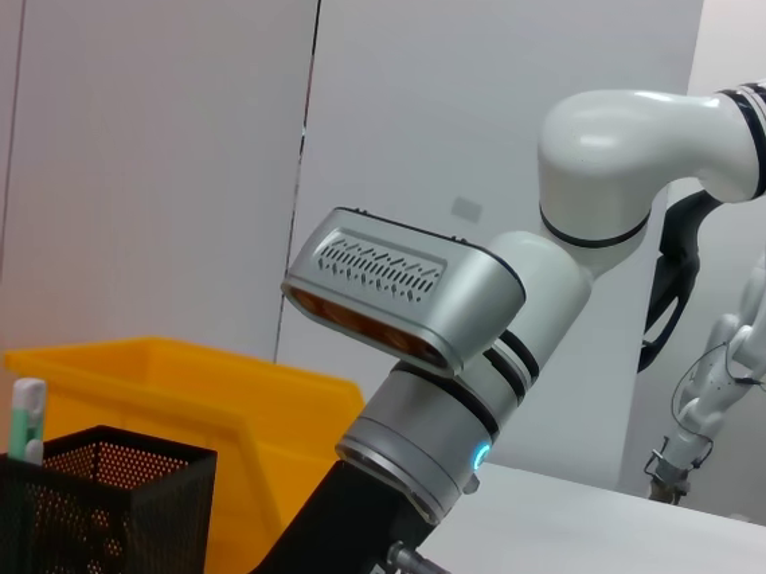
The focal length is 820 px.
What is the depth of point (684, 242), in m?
2.07
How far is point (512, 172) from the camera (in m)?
0.85
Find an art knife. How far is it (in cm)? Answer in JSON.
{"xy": [27, 416], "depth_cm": 37.3}
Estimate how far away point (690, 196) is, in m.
2.17
